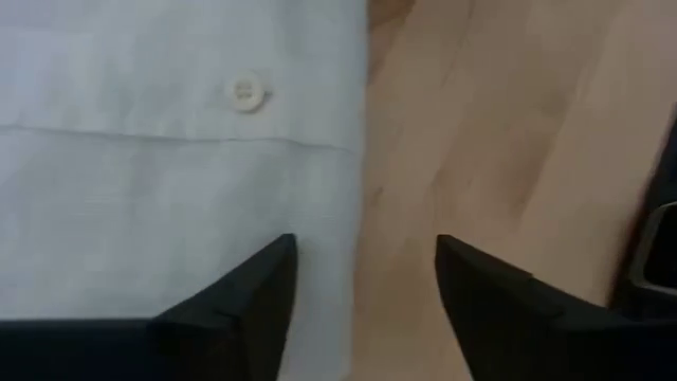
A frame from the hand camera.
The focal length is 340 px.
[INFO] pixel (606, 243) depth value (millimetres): 169
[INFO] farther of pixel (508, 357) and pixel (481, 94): pixel (481, 94)
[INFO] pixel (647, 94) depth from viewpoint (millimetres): 184
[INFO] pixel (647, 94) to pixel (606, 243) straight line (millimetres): 87
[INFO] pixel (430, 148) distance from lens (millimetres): 161
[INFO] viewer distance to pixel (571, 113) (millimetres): 175
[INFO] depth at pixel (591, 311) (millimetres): 62
